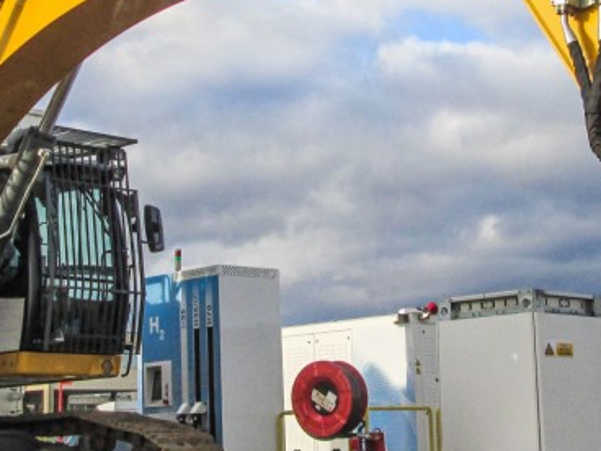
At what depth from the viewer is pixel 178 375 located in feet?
44.9

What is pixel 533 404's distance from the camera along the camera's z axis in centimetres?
1337

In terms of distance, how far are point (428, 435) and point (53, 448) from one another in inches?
174

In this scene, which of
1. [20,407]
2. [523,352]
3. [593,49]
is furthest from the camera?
[20,407]

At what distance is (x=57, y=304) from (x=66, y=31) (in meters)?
2.39

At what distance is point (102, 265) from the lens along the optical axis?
11235mm

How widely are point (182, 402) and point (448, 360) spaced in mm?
2812

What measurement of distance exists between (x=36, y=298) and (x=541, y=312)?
5.40m

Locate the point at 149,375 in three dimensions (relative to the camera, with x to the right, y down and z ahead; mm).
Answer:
(-1575, 1551, 14008)

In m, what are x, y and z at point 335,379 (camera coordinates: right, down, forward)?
(0.33, 1.44, 12.62)

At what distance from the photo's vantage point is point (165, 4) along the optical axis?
9066 millimetres

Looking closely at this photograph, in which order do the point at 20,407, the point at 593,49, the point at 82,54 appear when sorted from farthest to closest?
the point at 20,407 → the point at 82,54 → the point at 593,49

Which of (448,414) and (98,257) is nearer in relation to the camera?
(98,257)

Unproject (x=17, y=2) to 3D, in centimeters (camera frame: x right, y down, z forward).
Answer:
(-209, -164, 975)

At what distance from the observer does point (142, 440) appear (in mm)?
10814

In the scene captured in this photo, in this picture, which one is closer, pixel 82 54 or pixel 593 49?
pixel 593 49

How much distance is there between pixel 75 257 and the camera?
36.2ft

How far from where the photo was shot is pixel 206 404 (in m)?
13.4

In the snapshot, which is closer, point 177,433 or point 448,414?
point 177,433

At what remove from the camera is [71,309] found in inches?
428

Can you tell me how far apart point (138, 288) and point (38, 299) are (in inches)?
37.2

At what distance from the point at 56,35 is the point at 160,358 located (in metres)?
5.12

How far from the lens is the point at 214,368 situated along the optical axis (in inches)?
530
